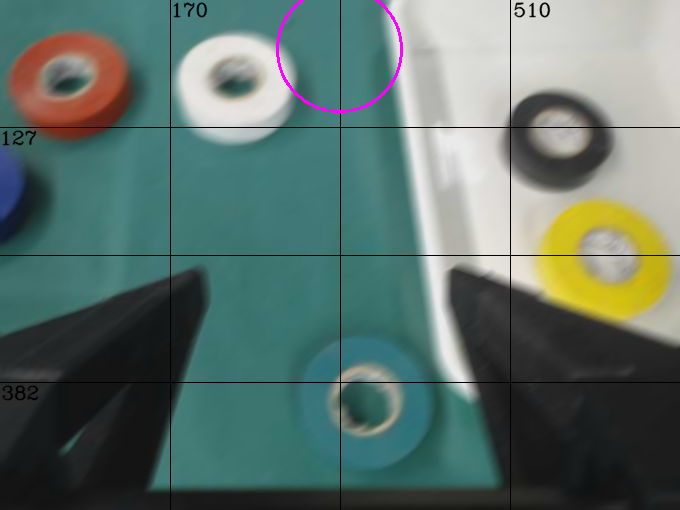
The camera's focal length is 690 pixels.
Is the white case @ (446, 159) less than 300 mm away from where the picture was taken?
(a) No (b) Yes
a
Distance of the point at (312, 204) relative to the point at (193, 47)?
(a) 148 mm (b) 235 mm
a
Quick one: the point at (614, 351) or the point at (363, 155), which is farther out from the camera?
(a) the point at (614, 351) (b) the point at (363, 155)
b
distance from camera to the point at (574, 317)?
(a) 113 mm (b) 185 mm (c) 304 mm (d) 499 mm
a
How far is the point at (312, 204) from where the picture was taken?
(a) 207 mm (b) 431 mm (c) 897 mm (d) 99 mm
b
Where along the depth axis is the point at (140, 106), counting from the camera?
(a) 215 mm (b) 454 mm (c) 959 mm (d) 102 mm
b
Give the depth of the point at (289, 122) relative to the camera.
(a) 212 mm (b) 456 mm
b
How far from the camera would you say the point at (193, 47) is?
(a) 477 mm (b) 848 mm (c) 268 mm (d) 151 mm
a
